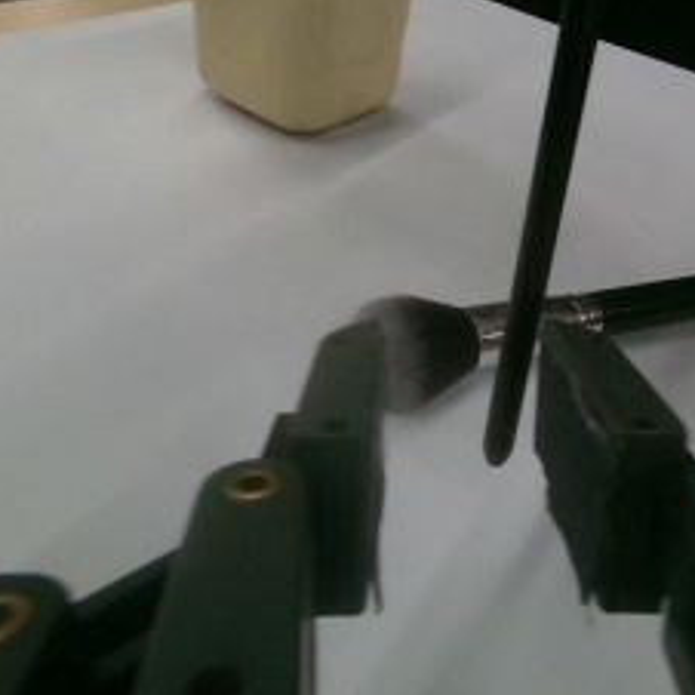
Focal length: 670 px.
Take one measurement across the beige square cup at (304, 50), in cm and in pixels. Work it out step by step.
True span ≈ 9.6 cm
Endpoints: (198, 50), (401, 50)
Apparent span = 401 − 198 = 203 px
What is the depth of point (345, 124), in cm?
33.4
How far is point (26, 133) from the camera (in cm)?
28.3
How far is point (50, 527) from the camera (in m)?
0.16
